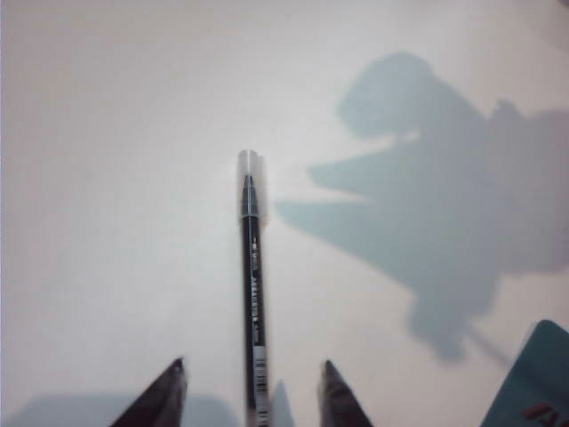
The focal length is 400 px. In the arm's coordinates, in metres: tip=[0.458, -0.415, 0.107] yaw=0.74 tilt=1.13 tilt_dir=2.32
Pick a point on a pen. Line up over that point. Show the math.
Pen: at (251, 294)
Spot straight below the gripper: (265, 416)
Error right in the picture ~ -0.008 m
Error up in the picture ~ 0.041 m
Picture right, in the arm's axes = (cos(yaw), sin(yaw)) = (cos(0.74), sin(0.74)) = (0.738, 0.674)
Picture up, in the arm's axes = (-sin(yaw), cos(yaw)) = (-0.674, 0.738)
Move = error right * picture right + error up * picture up = -0.008 * (0.738, 0.674) + 0.041 * (-0.674, 0.738) = (-0.034, 0.025) m
Target = tip + move = (0.458, -0.415) + (-0.034, 0.025) = (0.424, -0.390) m
Length of the move = sqrt((-0.034)**2 + 0.025**2) = 0.042 m
Already lined up (within 0.02 m)? 0.042 >= 0.02, so no
